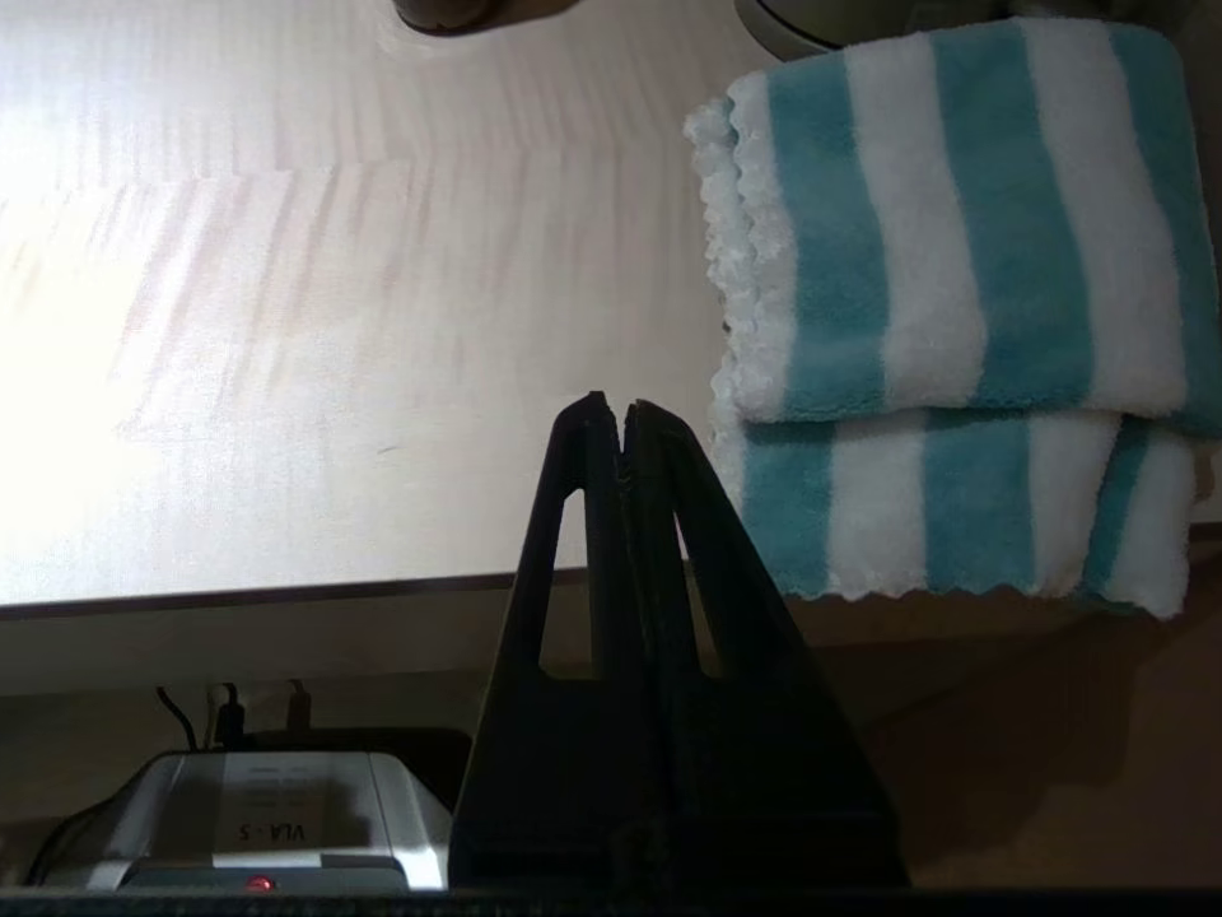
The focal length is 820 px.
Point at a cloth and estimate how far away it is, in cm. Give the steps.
Location: (954, 320)
Endpoints: (725, 347), (1219, 307)
Size in the image = sqrt((1219 - 725)^2 + (347 - 307)^2) = 496 px
True size: about 15.4 cm
Depth = focal length * true size / size in the image = 820 * 15.4 / 496 = 25.5 cm
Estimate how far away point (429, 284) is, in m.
0.346
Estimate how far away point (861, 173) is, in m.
0.280
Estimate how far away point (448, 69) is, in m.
0.400
